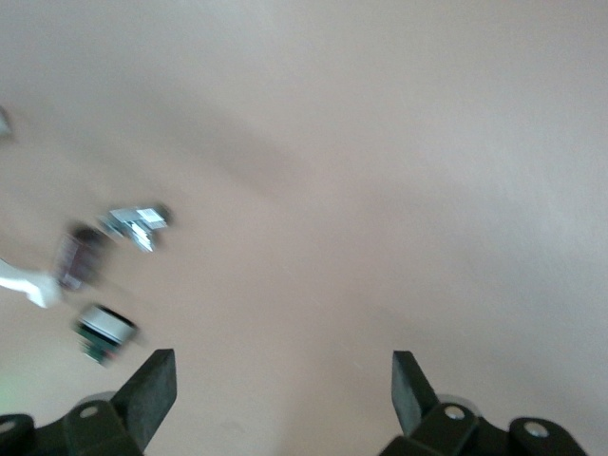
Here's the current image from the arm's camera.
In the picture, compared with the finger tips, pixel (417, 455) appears lower.
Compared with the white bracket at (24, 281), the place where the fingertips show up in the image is lower.
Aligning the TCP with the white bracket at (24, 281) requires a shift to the left.
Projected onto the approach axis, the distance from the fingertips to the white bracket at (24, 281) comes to 20cm.
